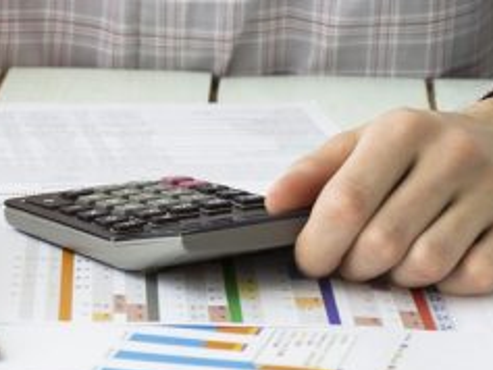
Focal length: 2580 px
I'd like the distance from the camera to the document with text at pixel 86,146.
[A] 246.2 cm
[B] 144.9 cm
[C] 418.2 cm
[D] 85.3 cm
B
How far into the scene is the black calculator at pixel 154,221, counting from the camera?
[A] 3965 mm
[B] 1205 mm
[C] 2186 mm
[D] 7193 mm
B
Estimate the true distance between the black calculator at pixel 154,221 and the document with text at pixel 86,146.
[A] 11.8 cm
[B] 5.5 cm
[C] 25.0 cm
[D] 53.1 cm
C
